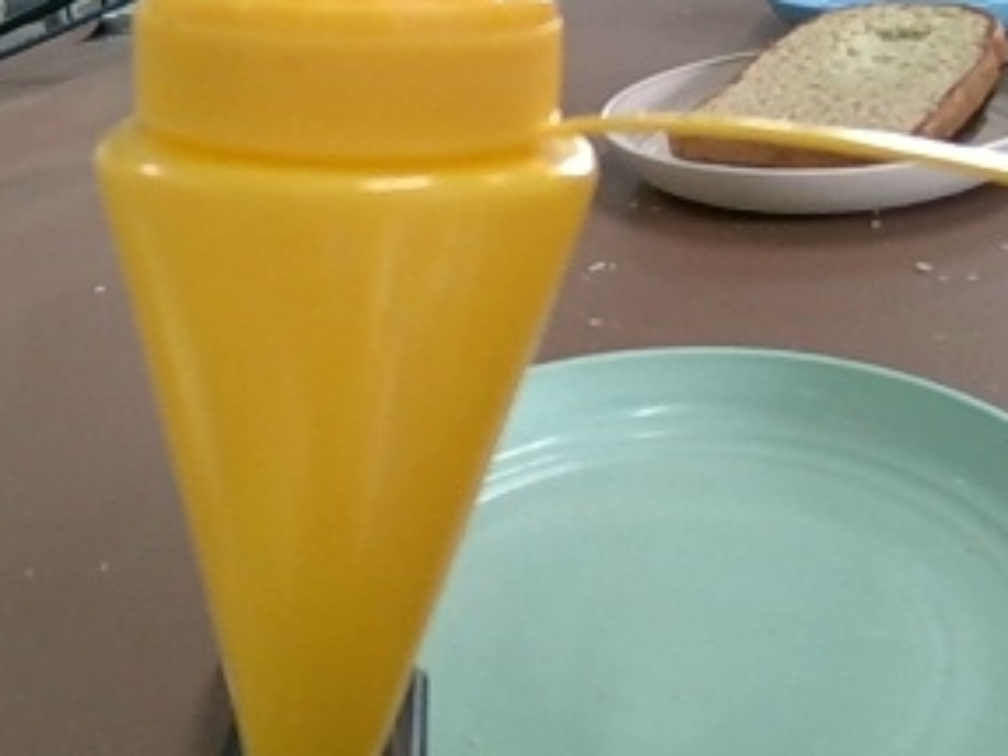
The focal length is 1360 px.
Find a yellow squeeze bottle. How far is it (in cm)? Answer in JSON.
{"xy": [341, 180], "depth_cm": 10.4}
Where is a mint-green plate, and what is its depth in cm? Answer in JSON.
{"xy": [799, 621], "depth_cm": 30.6}
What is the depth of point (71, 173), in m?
0.738
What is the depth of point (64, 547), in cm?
38.5
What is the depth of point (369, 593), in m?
0.115
